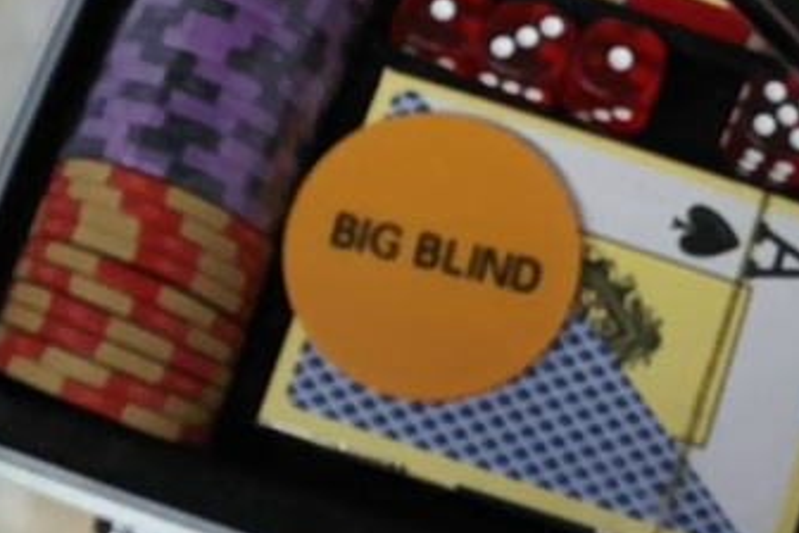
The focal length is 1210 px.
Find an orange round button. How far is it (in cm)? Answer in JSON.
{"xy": [436, 227], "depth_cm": 19.6}
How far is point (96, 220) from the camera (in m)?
0.179
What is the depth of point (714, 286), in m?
0.200
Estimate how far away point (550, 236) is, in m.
0.197
